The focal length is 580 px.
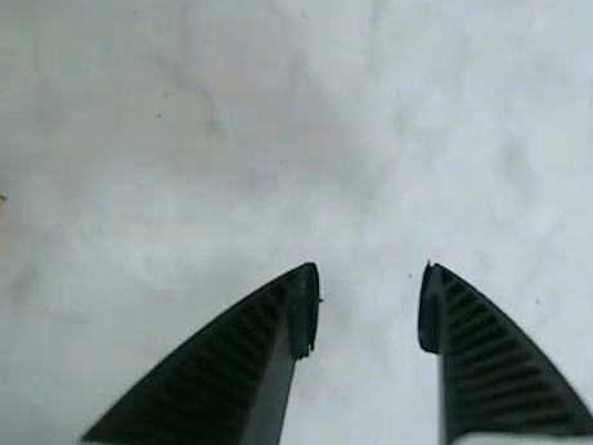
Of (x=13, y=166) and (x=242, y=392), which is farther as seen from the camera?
(x=13, y=166)

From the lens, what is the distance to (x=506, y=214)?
15.0 cm

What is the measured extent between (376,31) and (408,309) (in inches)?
2.98

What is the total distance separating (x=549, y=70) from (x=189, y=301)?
0.114 metres

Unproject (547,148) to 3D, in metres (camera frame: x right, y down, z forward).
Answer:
(0.064, -0.019, 0.143)

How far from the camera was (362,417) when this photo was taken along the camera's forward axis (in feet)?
0.574

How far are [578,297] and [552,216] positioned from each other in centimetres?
2.5

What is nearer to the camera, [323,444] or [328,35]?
[328,35]

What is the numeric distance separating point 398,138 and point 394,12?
0.101ft

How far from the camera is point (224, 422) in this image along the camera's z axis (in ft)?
0.296

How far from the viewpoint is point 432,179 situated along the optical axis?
148 millimetres

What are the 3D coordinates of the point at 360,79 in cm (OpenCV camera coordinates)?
(1.6, -3.6, 14.2)

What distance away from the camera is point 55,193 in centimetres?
16.1

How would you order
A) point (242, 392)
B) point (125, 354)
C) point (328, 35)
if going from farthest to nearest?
point (125, 354) → point (328, 35) → point (242, 392)

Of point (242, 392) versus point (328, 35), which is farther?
point (328, 35)

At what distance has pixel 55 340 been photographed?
0.176m

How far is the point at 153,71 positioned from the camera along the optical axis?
0.482 feet

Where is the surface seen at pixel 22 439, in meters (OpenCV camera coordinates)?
(-0.084, 0.066, 0.189)

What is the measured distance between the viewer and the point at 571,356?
162 millimetres

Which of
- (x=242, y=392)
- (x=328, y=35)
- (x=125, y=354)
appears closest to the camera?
(x=242, y=392)

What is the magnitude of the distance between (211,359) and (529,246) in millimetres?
92

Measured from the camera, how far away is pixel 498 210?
15.0 cm

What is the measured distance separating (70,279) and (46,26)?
0.222 ft
